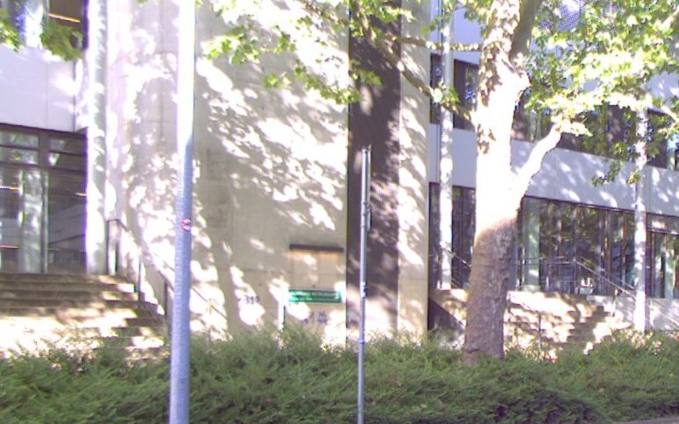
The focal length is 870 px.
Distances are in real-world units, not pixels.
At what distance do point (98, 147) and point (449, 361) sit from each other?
29.1 feet

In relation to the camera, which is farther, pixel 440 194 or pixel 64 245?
pixel 64 245

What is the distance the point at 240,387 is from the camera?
972 centimetres

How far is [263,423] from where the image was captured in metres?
9.02

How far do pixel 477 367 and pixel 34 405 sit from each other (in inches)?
205

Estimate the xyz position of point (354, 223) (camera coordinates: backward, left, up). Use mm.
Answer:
(-18995, -347, -245)

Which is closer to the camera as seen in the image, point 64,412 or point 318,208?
point 64,412

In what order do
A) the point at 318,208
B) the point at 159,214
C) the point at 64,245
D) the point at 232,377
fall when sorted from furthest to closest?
the point at 64,245
the point at 318,208
the point at 159,214
the point at 232,377

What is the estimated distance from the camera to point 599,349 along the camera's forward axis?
1386 centimetres

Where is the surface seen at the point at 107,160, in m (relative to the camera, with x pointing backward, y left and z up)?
(-18.75, 4.57, 0.93)

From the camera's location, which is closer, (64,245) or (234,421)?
(234,421)

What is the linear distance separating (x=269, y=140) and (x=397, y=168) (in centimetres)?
310

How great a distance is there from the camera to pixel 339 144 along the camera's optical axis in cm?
1895

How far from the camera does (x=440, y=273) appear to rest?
21.1 metres

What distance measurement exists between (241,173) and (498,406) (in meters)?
8.52

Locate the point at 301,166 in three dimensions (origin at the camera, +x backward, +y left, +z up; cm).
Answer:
(-1844, 72, 89)

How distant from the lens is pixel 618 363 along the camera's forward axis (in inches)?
505

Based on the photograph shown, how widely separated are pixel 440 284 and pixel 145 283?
23.4 ft

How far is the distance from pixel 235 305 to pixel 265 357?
7.25 metres

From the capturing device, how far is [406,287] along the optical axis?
19530 mm

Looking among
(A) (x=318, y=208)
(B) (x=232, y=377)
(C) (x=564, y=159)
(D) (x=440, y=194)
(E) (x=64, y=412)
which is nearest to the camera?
(E) (x=64, y=412)

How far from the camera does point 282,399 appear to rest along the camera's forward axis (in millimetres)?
9384

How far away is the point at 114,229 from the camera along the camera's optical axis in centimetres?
1790
